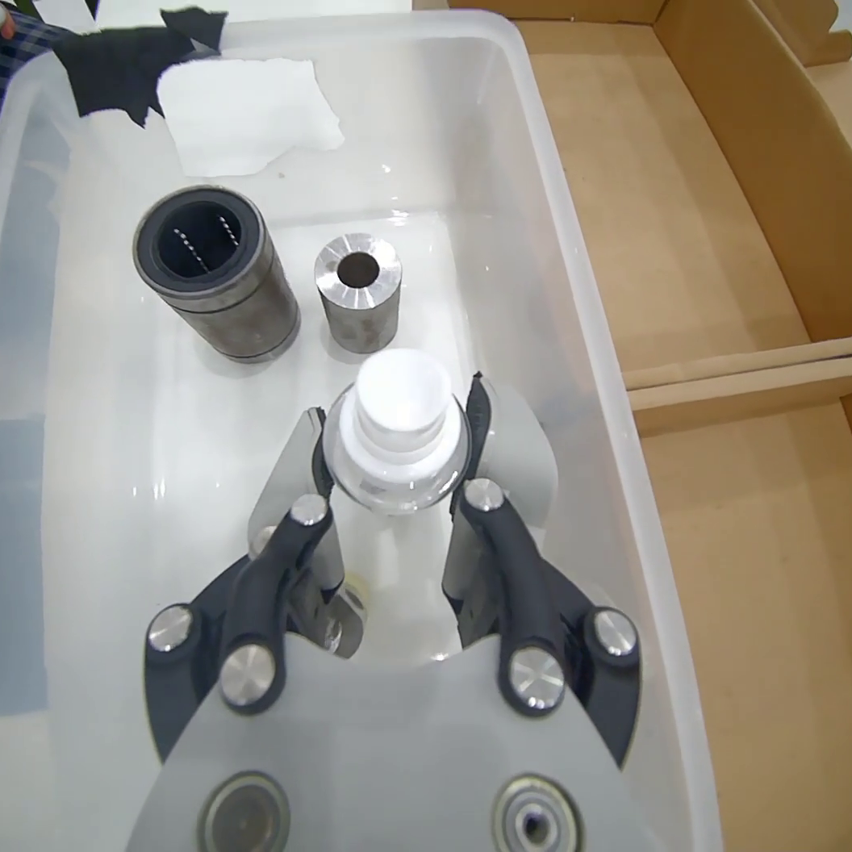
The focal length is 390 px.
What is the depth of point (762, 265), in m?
0.233
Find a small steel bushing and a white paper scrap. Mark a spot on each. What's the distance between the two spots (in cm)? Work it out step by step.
Small steel bushing: at (357, 295), depth ≈ 16.5 cm
White paper scrap: at (245, 112), depth ≈ 16.4 cm
Offset across the image ≈ 9.6 cm
Depth offset = 16.5 − 16.4 = 0.1 cm
Distance = √(offset across the image² + depth offset²) = √(9.6² + 0.1²) = 9.6 cm
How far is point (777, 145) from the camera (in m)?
0.219
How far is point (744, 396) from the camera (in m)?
0.149
